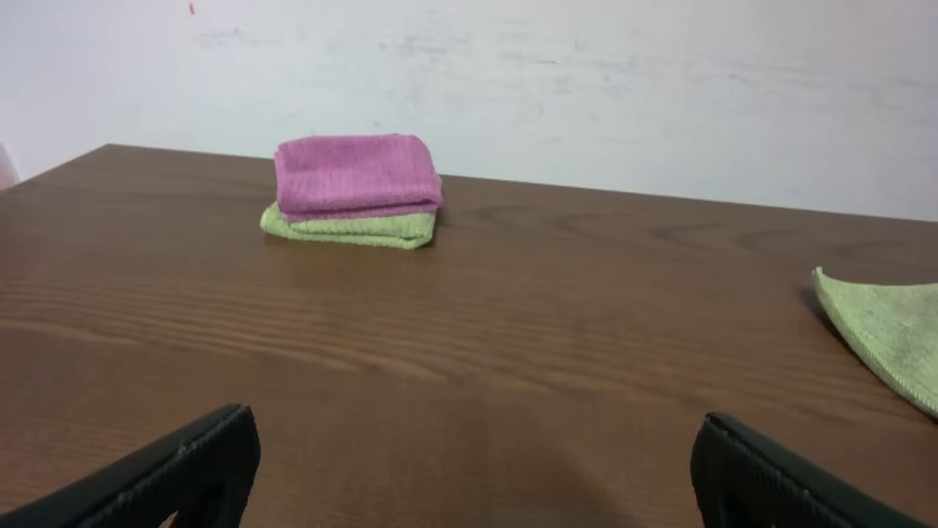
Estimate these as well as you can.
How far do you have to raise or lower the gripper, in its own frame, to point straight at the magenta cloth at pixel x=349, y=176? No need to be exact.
It's 6 centimetres down.

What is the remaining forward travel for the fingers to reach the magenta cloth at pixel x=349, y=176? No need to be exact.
39 centimetres forward.

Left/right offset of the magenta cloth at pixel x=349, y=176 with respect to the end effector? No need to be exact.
Something like 12 centimetres left.

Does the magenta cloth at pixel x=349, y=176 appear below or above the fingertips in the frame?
The magenta cloth at pixel x=349, y=176 appears above the fingertips in the frame.

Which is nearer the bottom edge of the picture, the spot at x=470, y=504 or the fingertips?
The spot at x=470, y=504 is closer to the bottom edge than the fingertips.

